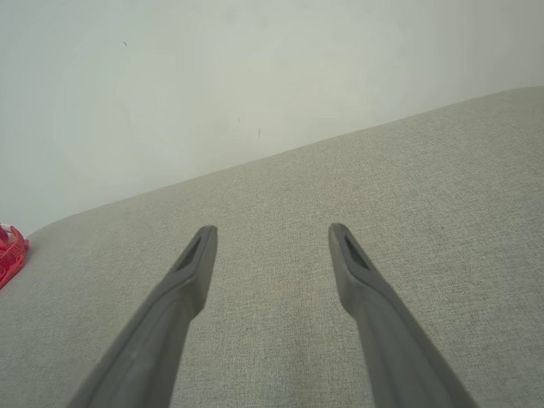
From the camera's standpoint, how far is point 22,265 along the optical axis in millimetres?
442

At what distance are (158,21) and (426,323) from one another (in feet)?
2.07

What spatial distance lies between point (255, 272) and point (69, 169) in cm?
71.1

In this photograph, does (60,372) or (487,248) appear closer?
(487,248)

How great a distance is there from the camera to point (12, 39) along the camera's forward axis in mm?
572

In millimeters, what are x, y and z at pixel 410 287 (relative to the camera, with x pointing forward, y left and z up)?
(184, -97, -58)

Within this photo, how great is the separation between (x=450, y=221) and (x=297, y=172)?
0.20 metres

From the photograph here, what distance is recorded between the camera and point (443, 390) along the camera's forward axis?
0.160 feet

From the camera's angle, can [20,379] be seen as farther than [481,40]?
No

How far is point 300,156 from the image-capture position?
42.1cm

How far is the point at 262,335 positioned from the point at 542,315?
176mm

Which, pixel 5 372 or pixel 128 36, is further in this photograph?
pixel 128 36

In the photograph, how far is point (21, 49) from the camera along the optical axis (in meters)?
0.58

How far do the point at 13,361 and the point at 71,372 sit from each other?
0.09 meters

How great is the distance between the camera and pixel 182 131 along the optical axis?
0.64 metres

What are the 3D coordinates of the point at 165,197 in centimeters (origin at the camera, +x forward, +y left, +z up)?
(45.9, 17.3, 1.0)

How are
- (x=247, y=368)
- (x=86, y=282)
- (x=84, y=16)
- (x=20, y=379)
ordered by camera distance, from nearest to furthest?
(x=247, y=368)
(x=20, y=379)
(x=86, y=282)
(x=84, y=16)

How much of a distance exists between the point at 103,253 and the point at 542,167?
0.49 m

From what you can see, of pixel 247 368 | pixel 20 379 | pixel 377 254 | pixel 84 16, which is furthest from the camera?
pixel 84 16

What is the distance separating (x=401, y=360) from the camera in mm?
58

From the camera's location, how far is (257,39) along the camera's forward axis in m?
0.53

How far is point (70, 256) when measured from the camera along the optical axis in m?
0.39

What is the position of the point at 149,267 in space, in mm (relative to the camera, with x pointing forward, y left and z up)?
(303, 134, -70)
